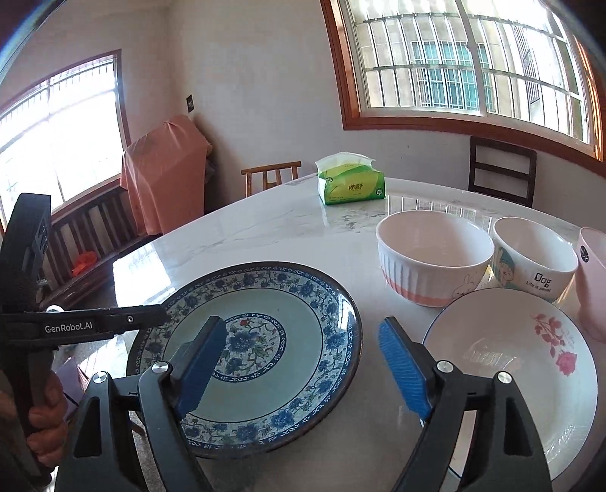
Input: Say the depth of the surface at (342, 148).
A. 122 cm
B. 61 cm
Output: A. 122 cm
Input: Need to know how much deeper the surface at (378, 164) is than the surface at (373, 200).
A. 123 cm
B. 229 cm
C. 66 cm
D. 35 cm
Output: C. 66 cm
Input: What's the depth to the surface at (190, 381)?
A. 11 cm
B. 18 cm
C. 7 cm
Output: C. 7 cm
